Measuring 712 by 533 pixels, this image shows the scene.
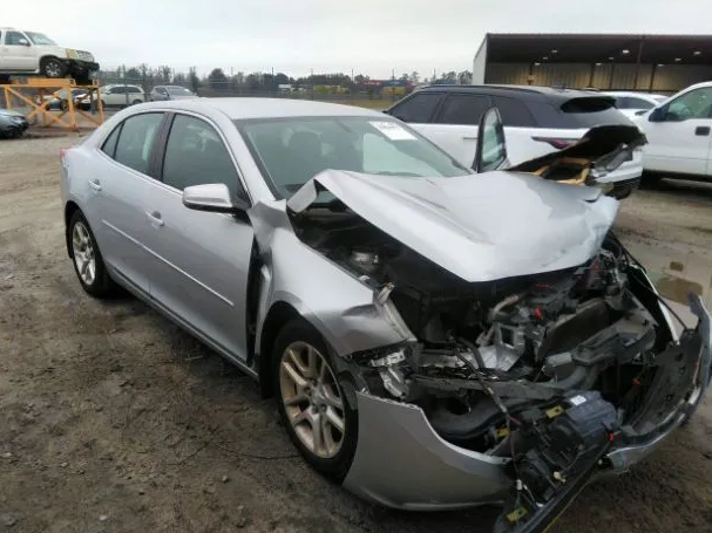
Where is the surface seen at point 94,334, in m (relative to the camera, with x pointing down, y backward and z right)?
(0.48, -4.19, -1.84)

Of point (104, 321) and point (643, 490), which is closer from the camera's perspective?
point (643, 490)

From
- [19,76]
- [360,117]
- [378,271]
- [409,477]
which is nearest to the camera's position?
[409,477]

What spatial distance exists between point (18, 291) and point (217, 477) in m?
3.34

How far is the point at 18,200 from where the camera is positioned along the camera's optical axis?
907cm

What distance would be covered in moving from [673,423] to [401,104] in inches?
275

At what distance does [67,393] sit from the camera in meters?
3.43

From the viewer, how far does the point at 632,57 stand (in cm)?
3394

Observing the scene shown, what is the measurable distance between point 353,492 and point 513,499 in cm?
68

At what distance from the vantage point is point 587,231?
2732 mm

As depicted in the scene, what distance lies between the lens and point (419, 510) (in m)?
2.20

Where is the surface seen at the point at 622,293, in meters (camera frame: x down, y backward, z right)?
(0.13, -2.88, 1.29)

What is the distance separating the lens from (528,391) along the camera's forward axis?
7.09ft

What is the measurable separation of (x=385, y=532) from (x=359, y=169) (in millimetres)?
1904

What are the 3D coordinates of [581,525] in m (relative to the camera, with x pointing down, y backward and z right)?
(1.06, -2.42, 0.92)

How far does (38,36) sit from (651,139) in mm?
21282

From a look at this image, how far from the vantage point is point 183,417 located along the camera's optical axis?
318 centimetres

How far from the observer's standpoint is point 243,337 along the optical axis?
9.78 feet

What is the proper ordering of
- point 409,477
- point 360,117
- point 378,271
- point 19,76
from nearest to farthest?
point 409,477 → point 378,271 → point 360,117 → point 19,76

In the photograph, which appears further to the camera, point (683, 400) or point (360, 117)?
point (360, 117)

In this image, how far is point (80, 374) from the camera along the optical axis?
3.65 m

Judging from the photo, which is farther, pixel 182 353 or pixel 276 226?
pixel 182 353

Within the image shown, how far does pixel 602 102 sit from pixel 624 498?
5622 mm
